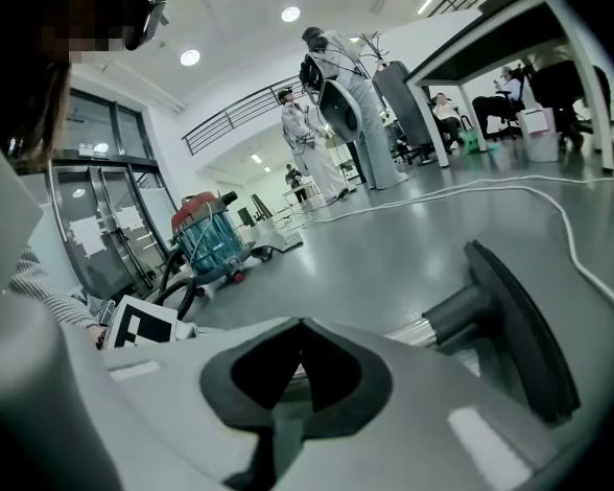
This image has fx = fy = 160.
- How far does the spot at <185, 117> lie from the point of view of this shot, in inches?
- The z-distance from the camera to the spot at <185, 117> is 136.6 inches.
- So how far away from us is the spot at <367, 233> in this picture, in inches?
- In this image, the depth of the spot at <367, 233> is roughly 21.1 inches.
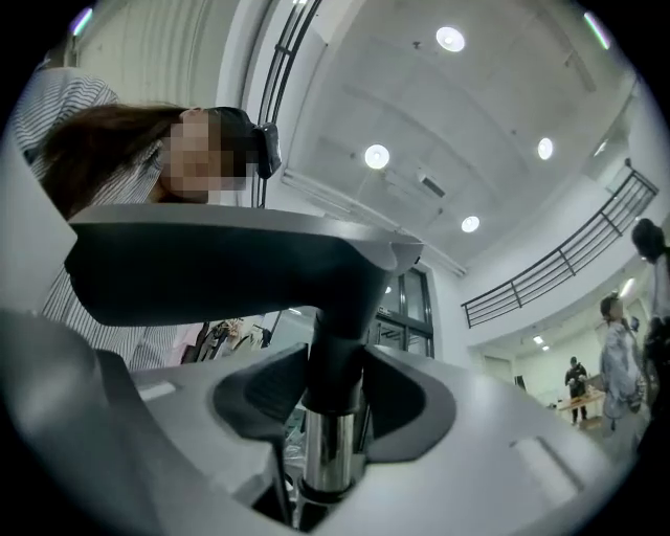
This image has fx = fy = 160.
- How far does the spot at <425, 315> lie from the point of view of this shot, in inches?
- The z-distance from the camera to the spot at <425, 315> is 155.5 inches.
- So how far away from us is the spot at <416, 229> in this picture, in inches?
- In this image, the depth of the spot at <416, 229> is roughly 186.7 inches.
